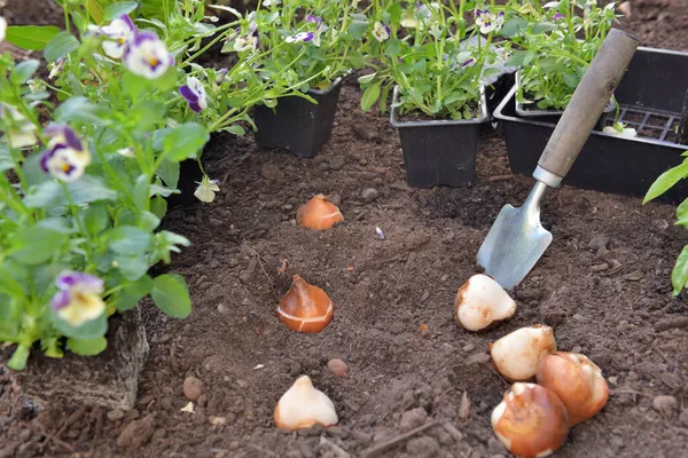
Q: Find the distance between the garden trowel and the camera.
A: The camera is 950 millimetres from the garden trowel.
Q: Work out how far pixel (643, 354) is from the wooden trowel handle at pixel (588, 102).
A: Around 210 millimetres.
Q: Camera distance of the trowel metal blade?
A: Close to 960 millimetres.
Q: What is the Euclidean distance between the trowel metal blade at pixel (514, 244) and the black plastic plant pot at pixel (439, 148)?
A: I'd say 130 millimetres.
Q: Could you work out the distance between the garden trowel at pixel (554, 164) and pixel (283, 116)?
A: Estimated: 274 millimetres.
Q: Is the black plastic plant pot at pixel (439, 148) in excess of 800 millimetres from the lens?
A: Yes.
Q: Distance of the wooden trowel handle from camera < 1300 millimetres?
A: Yes.
